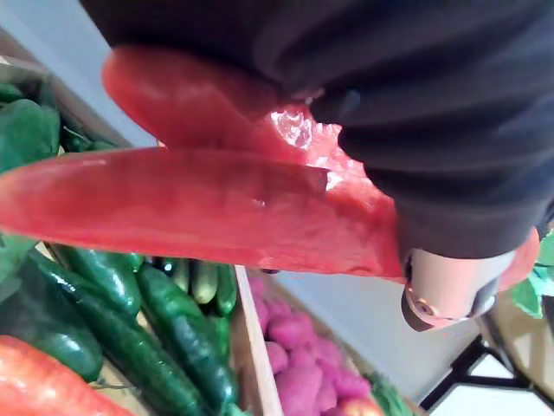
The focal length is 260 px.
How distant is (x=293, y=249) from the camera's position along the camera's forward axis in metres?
0.105

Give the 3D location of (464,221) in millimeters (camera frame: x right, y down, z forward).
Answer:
(49, 1, 72)

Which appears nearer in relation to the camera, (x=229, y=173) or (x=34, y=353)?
(x=229, y=173)

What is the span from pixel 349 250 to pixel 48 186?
0.109 metres

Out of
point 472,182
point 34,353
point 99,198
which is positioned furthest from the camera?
point 34,353

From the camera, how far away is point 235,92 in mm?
70

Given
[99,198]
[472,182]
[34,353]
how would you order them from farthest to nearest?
[34,353]
[99,198]
[472,182]

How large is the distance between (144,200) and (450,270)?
107 mm

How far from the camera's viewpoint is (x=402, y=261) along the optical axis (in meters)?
0.104

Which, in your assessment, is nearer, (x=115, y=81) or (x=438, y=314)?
(x=115, y=81)

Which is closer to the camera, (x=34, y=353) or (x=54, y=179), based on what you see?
(x=54, y=179)

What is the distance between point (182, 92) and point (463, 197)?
0.076 m

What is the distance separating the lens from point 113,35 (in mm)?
63

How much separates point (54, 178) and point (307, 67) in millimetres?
88

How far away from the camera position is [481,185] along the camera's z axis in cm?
6.2

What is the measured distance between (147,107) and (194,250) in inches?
1.97

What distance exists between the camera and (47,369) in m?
0.164

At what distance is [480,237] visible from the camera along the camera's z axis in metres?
0.077

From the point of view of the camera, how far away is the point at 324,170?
0.314 ft

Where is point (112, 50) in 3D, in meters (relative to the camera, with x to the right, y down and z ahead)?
(-0.044, -0.043, 0.068)

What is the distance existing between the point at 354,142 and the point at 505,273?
8.7cm

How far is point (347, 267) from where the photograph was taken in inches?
4.45

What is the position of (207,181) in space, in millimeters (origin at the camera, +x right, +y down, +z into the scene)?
(-26, -12, 88)
